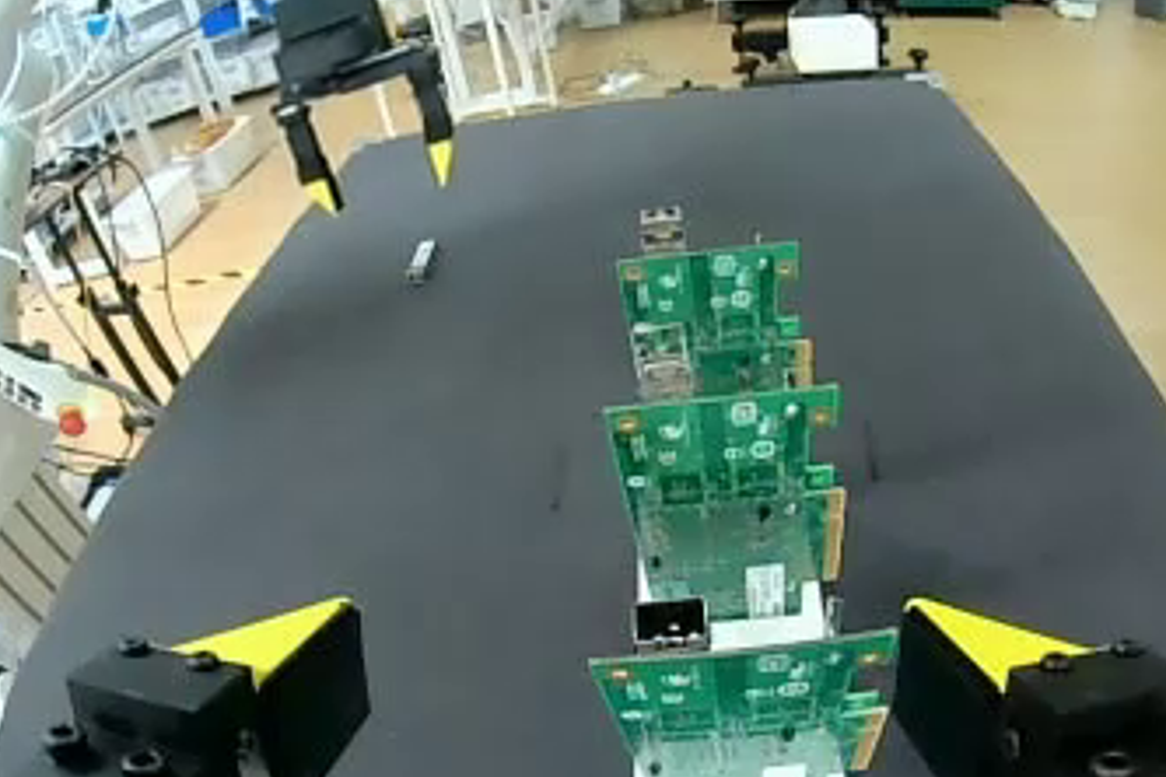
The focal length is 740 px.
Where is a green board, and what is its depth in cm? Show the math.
Position in the image: (709, 323)
Endpoints: (630, 329), (790, 315)
Apparent span = sqrt((790 - 630)**2 + (329 - 315)**2) = 161 px
Real span ~ 6.0 cm
Depth = focal length * real span / apparent span = 740 * 6.0 / 161 = 27.6 cm
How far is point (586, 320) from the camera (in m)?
0.490
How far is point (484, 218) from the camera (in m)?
0.621
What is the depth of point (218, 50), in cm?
386.9
